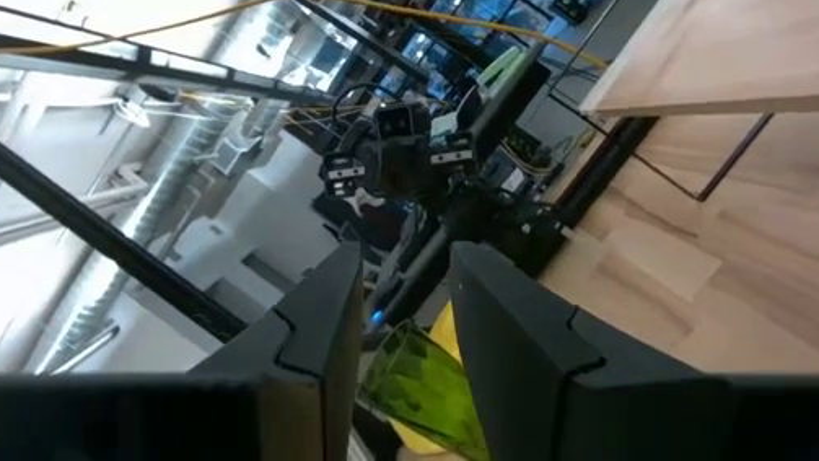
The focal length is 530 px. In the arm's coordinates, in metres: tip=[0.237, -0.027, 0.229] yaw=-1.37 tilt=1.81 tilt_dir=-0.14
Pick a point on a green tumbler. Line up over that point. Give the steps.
Green tumbler: at (417, 385)
Spot straight below the gripper: below the picture
Error right in the picture: about -0.102 m
Error up in the picture: about 0.388 m
Picture right, in the arm's axes = (cos(yaw), sin(yaw)) = (cos(-1.37), sin(-1.37)) = (0.199, -0.980)
Picture up, in the arm's axes = (-sin(yaw), cos(yaw)) = (0.980, 0.199)
Move = error right * picture right + error up * picture up = -0.102 * (0.199, -0.980) + 0.388 * (0.980, 0.199) = (0.360, 0.177) m
Goal = tip + move = (0.237, -0.027) + (0.360, 0.177) = (0.597, 0.150) m
Distance to move = sqrt(0.360^2 + 0.177^2) = 0.401 m
Lined up to begin with (within 0.02 m)? 0.401 >= 0.02, so no
